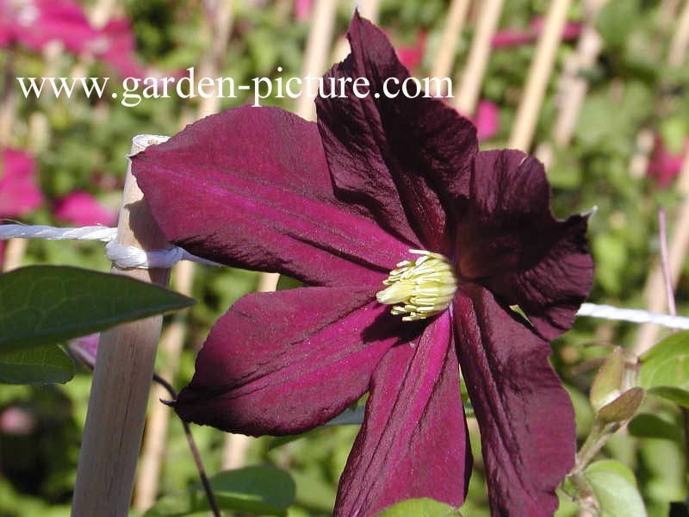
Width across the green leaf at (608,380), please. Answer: 0.6 cm.
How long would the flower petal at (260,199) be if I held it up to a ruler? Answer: 6.0 cm.
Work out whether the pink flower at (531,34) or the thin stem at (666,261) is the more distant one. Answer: The pink flower.
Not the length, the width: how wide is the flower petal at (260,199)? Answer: 3.6 cm.
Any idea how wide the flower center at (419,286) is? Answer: 1.7 cm.
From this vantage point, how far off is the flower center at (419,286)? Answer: 28.2 cm.
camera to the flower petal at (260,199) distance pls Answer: 27.8 cm.
